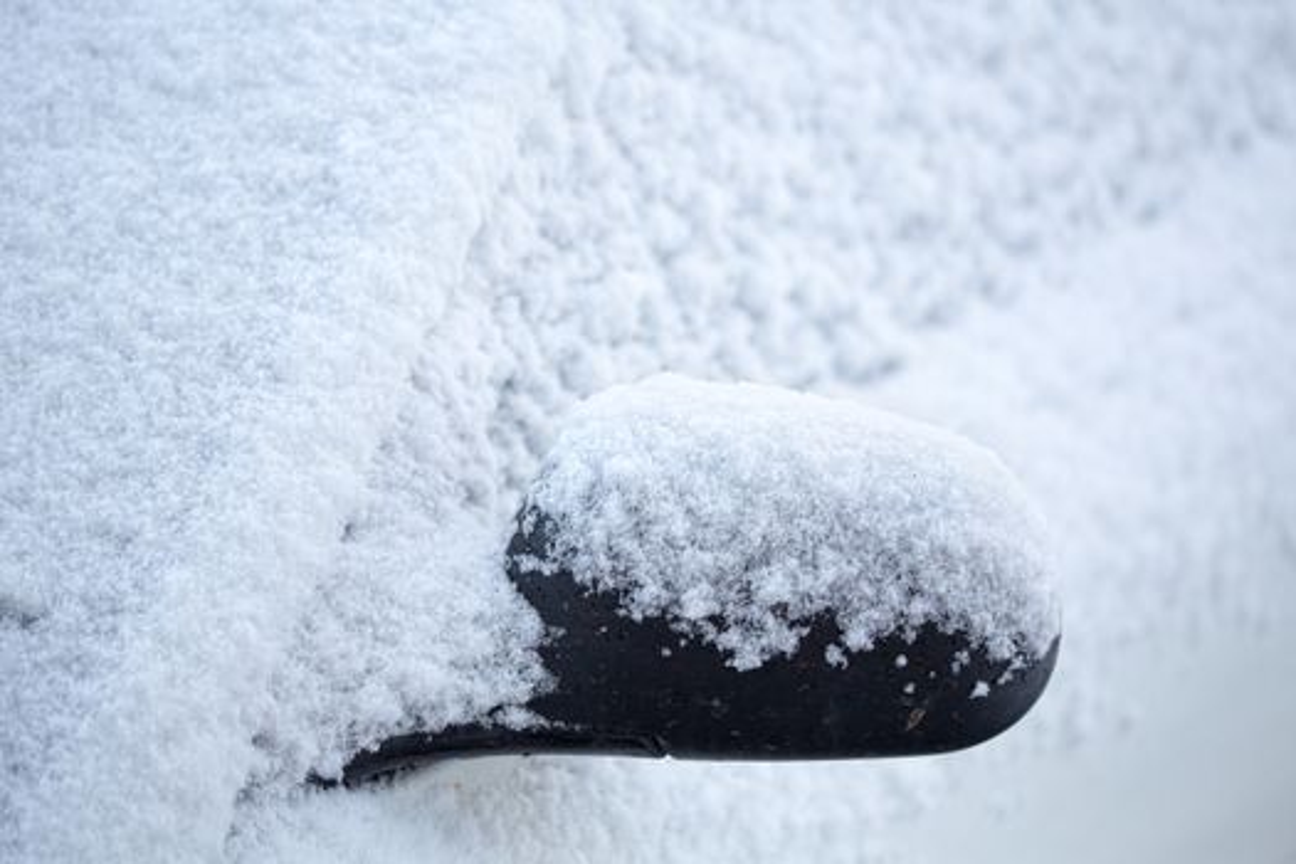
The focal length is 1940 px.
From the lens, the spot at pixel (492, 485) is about 0.791 m away.
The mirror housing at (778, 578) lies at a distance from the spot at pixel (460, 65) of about 0.266 m.
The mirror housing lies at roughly 0.682 m from the camera.
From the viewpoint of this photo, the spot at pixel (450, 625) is 0.728 m away.
